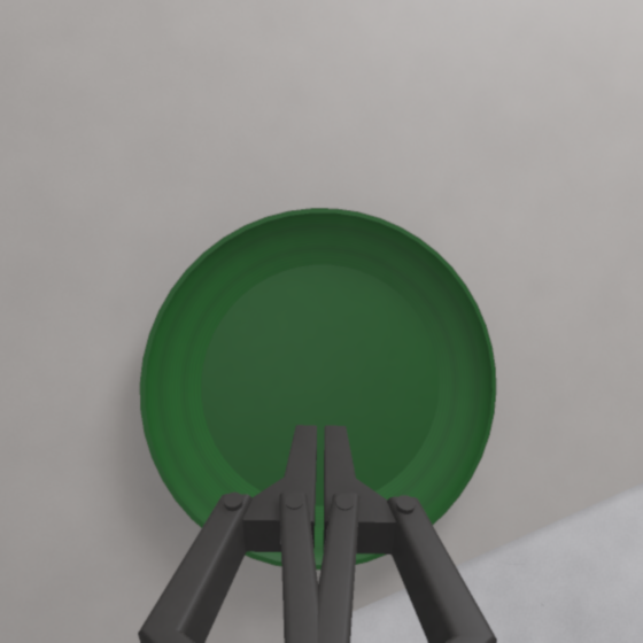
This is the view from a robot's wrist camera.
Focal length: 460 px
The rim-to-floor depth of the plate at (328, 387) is 0.009 m.
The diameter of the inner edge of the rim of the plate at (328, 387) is 0.132 m.
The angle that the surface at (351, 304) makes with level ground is 0°.
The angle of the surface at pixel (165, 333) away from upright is 58°.
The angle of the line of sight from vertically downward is 9°.
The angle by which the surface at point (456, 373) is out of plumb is 69°.
